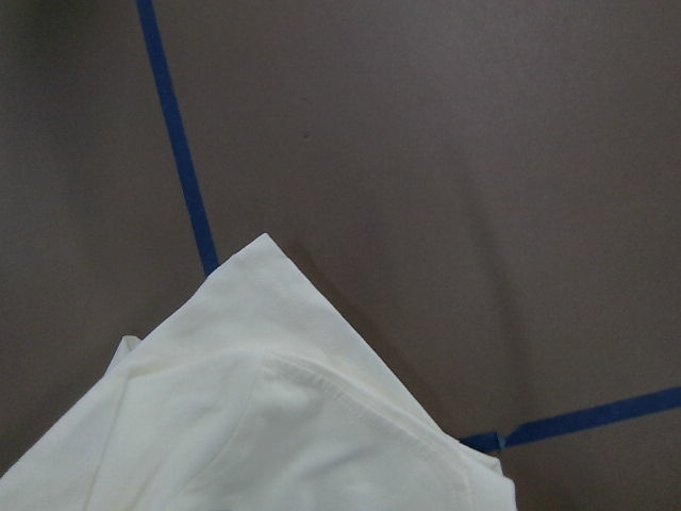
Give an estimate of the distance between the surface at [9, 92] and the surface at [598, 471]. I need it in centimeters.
40.7 centimeters
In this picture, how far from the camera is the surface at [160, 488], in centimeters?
25.8 centimeters
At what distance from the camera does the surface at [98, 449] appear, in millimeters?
263 millimeters
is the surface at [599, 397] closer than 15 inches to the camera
yes
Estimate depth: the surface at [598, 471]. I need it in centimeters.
24.6 centimeters
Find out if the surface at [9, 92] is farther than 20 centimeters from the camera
yes
